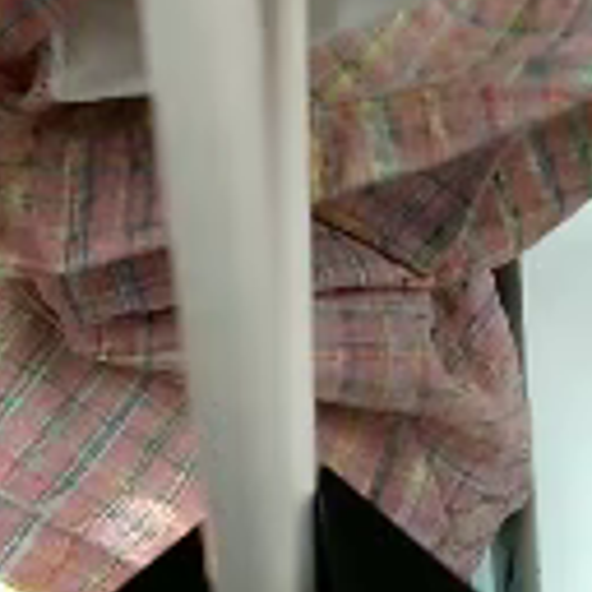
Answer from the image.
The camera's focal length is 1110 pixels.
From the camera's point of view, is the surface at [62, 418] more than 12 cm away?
yes
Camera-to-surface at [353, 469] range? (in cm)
29.6 cm
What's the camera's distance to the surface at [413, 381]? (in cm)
27.3 cm
